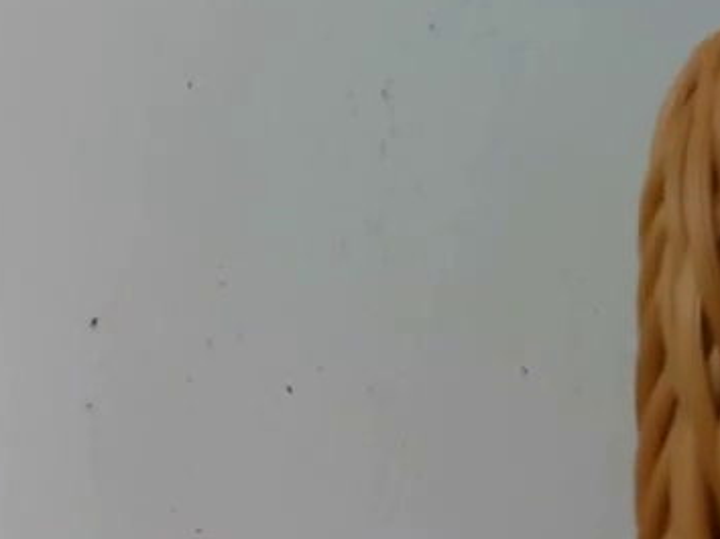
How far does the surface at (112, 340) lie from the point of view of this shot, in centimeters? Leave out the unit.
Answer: 22.8
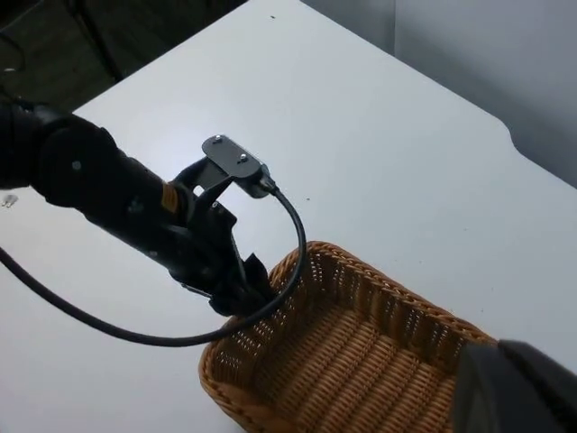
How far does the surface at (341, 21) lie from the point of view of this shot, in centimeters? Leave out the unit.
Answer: 97.7
